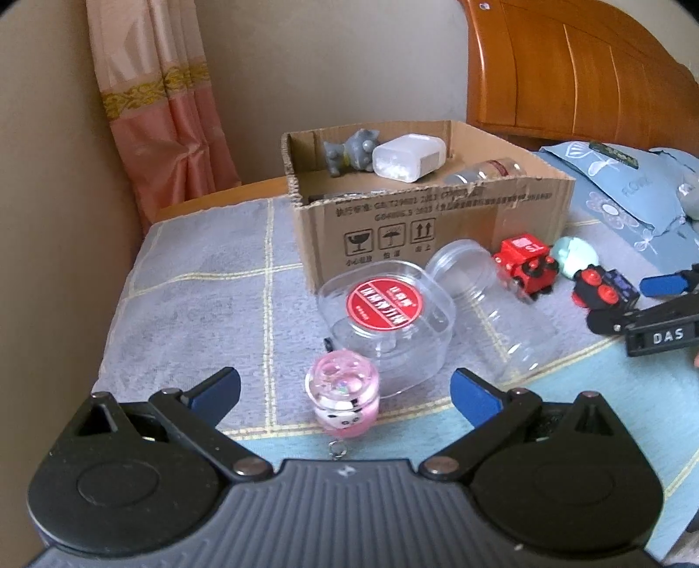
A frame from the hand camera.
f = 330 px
1. Sliding the camera sideways to get the grey checked cloth near x=197, y=280 out of the shot quickest, which way should it move, right or left?
right
2. If you guide a person sharing the camera's view toward the grey checked cloth near x=197, y=280 by clock directions, with 12 straight ahead, is it closer to 3 o'clock or 9 o'clock?
9 o'clock
